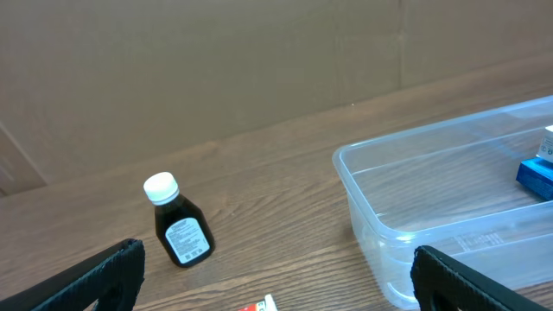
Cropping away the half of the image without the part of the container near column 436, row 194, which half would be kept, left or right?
right
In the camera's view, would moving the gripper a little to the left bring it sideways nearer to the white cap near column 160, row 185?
yes
